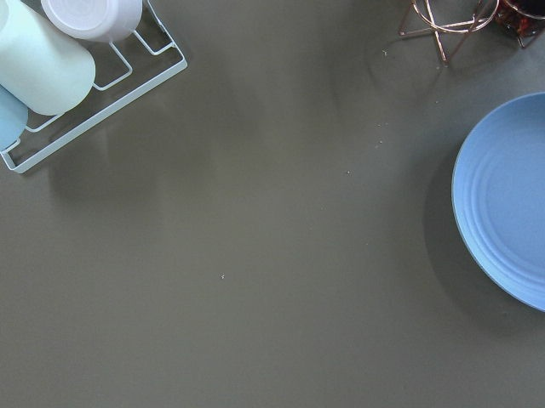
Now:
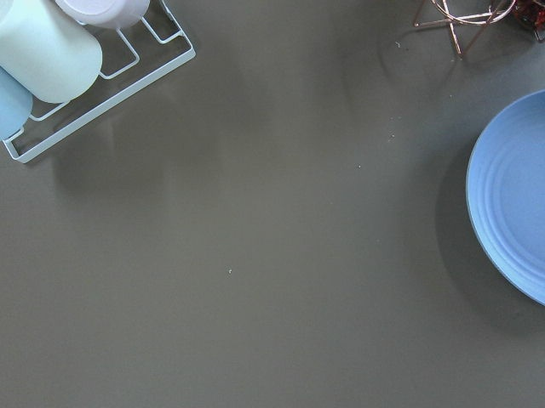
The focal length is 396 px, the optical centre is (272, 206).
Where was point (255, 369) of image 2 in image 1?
[249, 372]
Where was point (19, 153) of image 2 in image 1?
[15, 164]
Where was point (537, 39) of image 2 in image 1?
[520, 46]
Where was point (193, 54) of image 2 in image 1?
[185, 65]
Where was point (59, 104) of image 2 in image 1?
[53, 116]
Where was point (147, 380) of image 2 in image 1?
[143, 385]
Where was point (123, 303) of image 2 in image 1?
[118, 310]
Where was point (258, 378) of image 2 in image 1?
[251, 382]
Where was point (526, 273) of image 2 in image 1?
[513, 274]
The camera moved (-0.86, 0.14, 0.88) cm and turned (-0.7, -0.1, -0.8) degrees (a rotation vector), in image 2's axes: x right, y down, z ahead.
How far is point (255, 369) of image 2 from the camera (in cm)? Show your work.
Same point in image 1: (249, 372)
Lens distortion: small
With the camera's turn undone = (249, 372) rotated by (0.7, 0.1, 0.8) degrees = (248, 366)
Shift in x = 248 - 255 = -7 px, too small to triangulate
Estimated depth: about 38.2 cm
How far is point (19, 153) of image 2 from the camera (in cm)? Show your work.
Same point in image 1: (15, 164)
Lens distortion: small
With the camera's turn undone = (15, 164) rotated by (0.7, 0.1, 0.8) degrees = (16, 156)
Shift in x = 16 - 19 = -3 px, too small to triangulate
Estimated depth: about 43.4 cm
